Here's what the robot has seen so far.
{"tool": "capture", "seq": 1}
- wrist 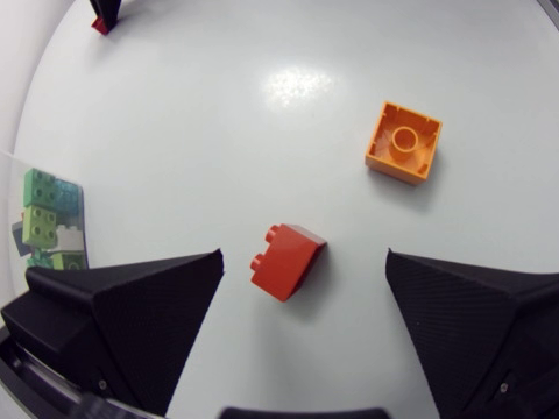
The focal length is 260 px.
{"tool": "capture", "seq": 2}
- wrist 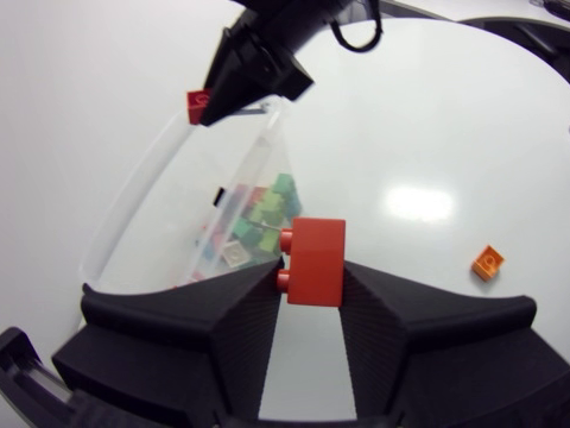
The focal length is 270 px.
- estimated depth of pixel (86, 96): 399 mm.
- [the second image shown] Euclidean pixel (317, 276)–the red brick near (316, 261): 6 mm.
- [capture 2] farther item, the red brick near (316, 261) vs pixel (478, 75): Pixel (478, 75).
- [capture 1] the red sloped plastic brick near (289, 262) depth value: 114 mm.
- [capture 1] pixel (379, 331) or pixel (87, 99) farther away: Pixel (87, 99).
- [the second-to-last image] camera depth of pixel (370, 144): 116 mm.
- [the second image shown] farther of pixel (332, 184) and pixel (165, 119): Pixel (165, 119).
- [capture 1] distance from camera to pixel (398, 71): 135 mm.
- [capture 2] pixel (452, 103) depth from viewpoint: 417 mm.
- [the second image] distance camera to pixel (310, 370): 283 mm.
